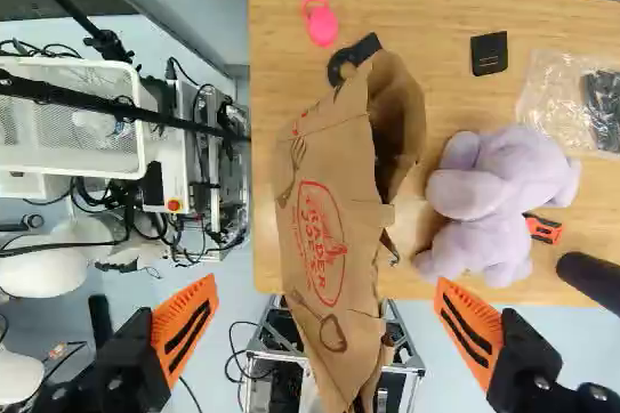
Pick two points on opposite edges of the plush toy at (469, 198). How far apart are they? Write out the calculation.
Physical size ≈ 17.3 cm
Opposite edges: (429, 178), (526, 228)
Size in pixels = √((526 - 429)² + (228 - 178)²) = 109 px
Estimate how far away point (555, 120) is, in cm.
51.4
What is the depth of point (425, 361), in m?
1.48
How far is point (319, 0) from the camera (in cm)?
47.8
